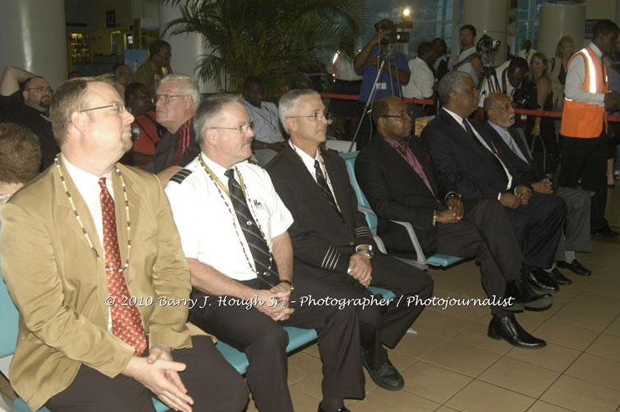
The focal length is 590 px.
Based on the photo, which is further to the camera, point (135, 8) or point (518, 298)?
point (135, 8)

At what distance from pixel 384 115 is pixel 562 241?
6.83 feet

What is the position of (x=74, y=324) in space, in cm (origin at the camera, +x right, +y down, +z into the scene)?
(-79, 40, 199)

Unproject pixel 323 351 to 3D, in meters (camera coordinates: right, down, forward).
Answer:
(0.06, 0.68, 2.76)

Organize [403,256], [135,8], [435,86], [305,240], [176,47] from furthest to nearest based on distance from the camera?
[135,8] → [435,86] → [176,47] → [403,256] → [305,240]

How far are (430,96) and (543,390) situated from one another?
6.42 m

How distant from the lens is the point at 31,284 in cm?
193

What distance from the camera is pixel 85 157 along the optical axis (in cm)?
212

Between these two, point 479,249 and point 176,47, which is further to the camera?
point 176,47

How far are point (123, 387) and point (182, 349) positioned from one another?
0.91 feet

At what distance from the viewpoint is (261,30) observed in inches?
258

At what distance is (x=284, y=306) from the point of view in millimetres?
2654

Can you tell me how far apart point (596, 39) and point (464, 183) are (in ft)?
8.63

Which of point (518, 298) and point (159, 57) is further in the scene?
point (159, 57)

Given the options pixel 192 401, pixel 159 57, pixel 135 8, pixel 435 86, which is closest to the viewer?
pixel 192 401

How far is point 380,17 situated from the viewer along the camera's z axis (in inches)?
702

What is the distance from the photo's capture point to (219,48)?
6.78 m

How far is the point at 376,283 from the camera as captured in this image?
3.33 meters

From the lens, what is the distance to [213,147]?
9.13 ft

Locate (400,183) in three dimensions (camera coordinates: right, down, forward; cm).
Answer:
(59, -14, 385)

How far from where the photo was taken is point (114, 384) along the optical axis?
80.8 inches

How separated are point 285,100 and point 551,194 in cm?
236

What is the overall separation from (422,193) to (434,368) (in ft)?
3.71
